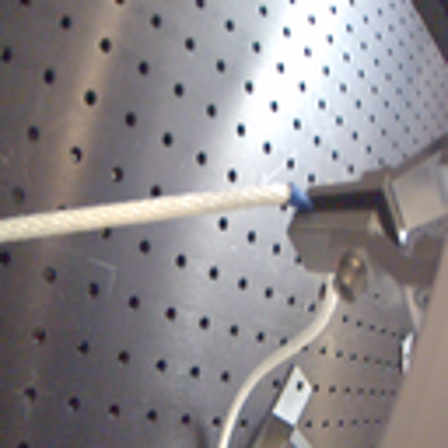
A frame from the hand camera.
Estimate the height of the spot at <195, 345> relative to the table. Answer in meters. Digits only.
0.000
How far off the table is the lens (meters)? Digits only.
0.193
